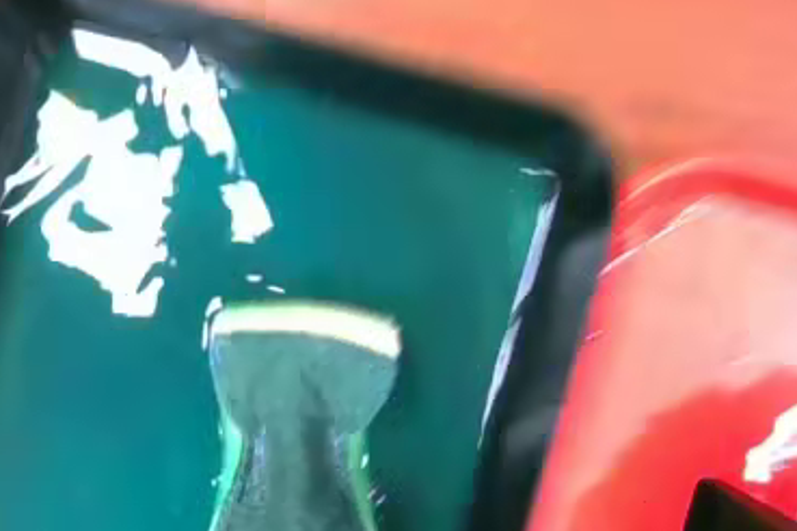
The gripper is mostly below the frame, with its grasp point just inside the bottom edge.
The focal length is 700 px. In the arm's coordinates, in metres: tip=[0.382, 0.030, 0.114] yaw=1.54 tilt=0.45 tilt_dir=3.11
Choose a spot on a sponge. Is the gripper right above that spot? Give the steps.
Sponge: pixel (303, 355)
Spot straight below the gripper: (332, 388)
Offset right in the image ~ -0.008 m
Offset up in the image ~ 0.010 m
Image right, in the arm's axes = (cos(yaw), sin(yaw)) = (cos(1.54), sin(1.54)) = (0.031, 1.000)
Image up, in the arm's axes = (-sin(yaw), cos(yaw)) = (-1.000, 0.031)
Move = offset right * image right + offset up * image up = -0.008 * (0.031, 1.000) + 0.010 * (-1.000, 0.031) = (-0.010, -0.008) m
Goal = tip + move = (0.382, 0.030) + (-0.010, -0.008) = (0.372, 0.022) m
Length of the move = sqrt((-0.010)**2 + (-0.008)**2) = 0.013 m
Lined up (within 0.02 m)? 0.013 < 0.02, so yes
